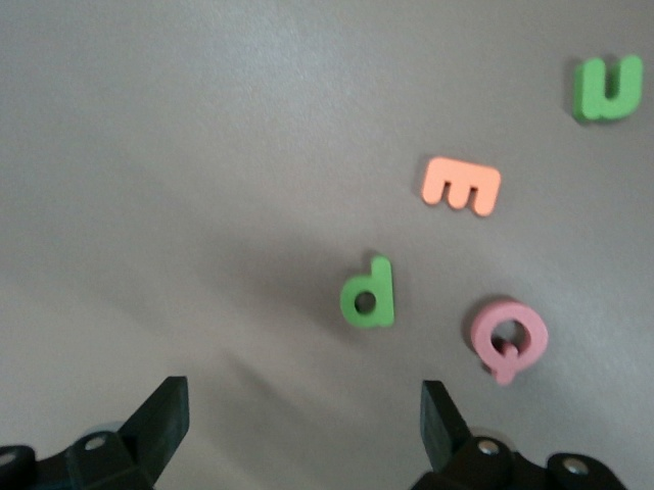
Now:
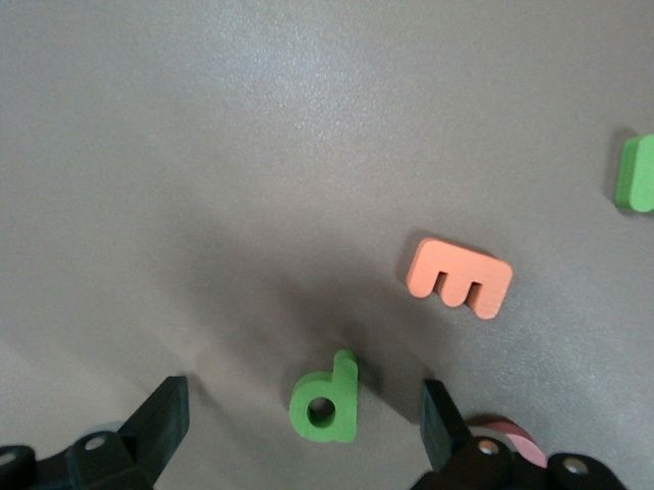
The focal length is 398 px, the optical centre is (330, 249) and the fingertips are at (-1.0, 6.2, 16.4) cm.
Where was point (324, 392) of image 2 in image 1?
[366, 286]
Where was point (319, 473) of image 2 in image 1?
[367, 356]
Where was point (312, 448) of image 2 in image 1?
[360, 335]
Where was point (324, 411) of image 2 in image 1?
[367, 303]
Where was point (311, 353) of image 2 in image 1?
[351, 261]
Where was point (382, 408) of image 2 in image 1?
[413, 298]
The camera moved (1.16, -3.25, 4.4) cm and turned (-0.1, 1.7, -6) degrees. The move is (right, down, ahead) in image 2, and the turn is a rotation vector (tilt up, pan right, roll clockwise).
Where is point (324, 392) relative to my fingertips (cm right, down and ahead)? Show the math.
In image 1: (366, 286)
Lens distortion: small
With the camera's turn undone = (366, 286) rotated by (0.1, -1.7, 6) degrees = (350, 288)
Shift in y = 288 - 392 = -104 px
Pixels from centre = 288 - 249 = 39 px
Depth = (focal length * move down - pixels from centre * move ahead) / shift = (398 * (-3.25) - 39 * 4.4) / (-104) = (-1293.5 - 171.6) / (-104) = -1465.1 / (-104) = 14.1 cm
Right of the camera = (x - centre x) * depth / focal length = (324 - 330) * 14.1 / 398 = -0.2 cm
Down from the camera = (y - centre y) * depth / focal length = (392 - 249) * 14.1 / 398 = 5.1 cm
Offset = (right, down, depth) - fingertips = (-0.2, 5.1, 14.1) - (-1.0, 6.2, 16.4) = (0.8, -1.1, -2.3) cm
Between the fingers? maybe
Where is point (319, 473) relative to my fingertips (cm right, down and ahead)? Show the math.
In image 1: (367, 356)
Lens distortion: small
With the camera's turn undone = (367, 356) rotated by (0.1, -1.7, 6) degrees = (344, 358)
Shift in y = 358 - 473 = -115 px
Pixels from centre = 358 - 249 = 109 px
Depth = (focal length * move down - pixels from centre * move ahead) / shift = (398 * (-3.25) - 109 * 4.4) / (-115) = (-1293.5 - 479.6) / (-115) = -1773.1 / (-115) = 15.4 cm
Right of the camera = (x - centre x) * depth / focal length = (319 - 330) * 15.4 / 398 = -0.4 cm
Down from the camera = (y - centre y) * depth / focal length = (473 - 249) * 15.4 / 398 = 8.7 cm
Offset = (right, down, depth) - fingertips = (-0.4, 8.7, 15.4) - (-1.0, 6.2, 16.4) = (0.6, 2.5, -1.0) cm
Between the fingers? no
